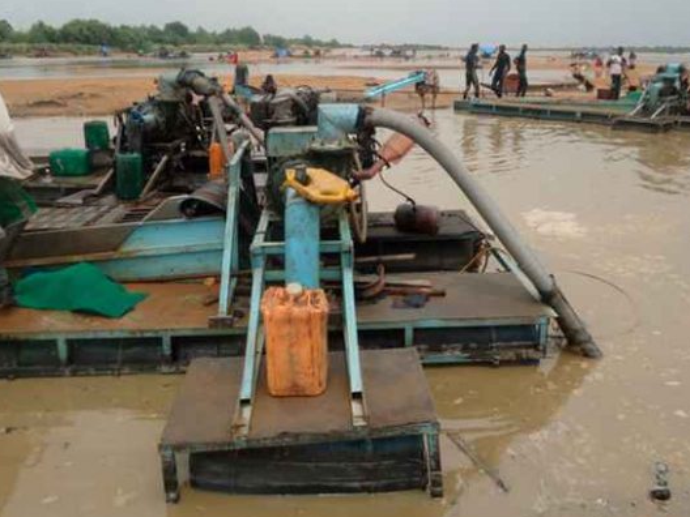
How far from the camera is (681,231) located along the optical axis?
7279mm

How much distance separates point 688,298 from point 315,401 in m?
3.65

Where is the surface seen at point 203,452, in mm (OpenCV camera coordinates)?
(-632, 865, 3153)

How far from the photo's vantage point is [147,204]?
634 cm

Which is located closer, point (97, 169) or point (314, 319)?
point (314, 319)

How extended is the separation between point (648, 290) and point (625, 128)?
398 inches

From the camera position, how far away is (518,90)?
21997 millimetres

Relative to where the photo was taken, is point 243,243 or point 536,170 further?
point 536,170

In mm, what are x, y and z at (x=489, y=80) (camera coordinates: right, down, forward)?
(6883, -8502, 33607)

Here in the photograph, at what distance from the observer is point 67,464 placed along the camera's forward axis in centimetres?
355

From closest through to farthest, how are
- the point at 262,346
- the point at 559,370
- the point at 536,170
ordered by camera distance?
1. the point at 262,346
2. the point at 559,370
3. the point at 536,170

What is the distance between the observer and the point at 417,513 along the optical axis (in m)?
3.13

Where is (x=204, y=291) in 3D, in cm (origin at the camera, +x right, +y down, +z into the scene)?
(-97, 23, 489)

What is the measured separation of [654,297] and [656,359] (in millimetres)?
1146

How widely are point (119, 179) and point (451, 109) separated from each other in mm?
14985

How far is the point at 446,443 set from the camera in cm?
370

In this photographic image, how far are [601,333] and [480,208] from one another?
136 cm

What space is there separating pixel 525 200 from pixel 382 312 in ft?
16.0

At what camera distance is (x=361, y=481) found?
323 cm

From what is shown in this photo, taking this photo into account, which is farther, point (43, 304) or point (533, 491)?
point (43, 304)

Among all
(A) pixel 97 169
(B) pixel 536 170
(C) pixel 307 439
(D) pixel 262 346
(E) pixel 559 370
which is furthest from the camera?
(B) pixel 536 170

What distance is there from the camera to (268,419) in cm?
310

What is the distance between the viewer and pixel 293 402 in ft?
10.6
